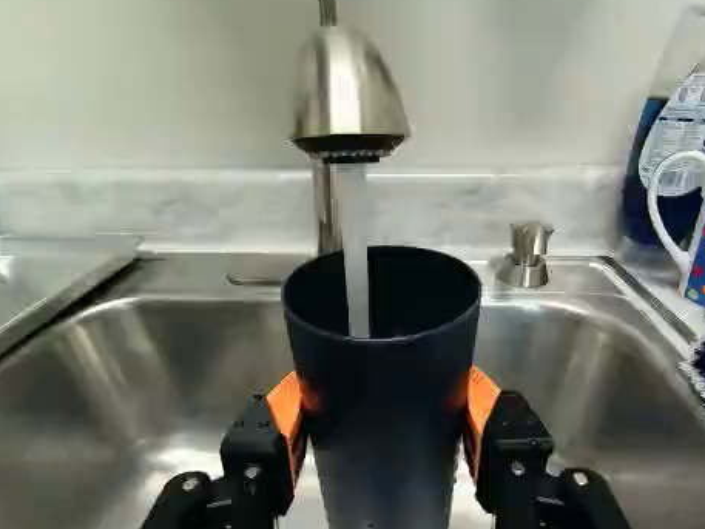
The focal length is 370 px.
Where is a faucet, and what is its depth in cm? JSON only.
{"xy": [352, 121], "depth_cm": 14.0}
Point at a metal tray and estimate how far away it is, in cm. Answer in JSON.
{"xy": [2, 289], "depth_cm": 41.5}
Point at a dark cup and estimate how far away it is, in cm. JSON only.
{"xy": [372, 494], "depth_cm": 14.3}
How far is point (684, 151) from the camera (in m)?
0.314
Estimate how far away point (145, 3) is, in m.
0.371
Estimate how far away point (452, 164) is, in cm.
44.4
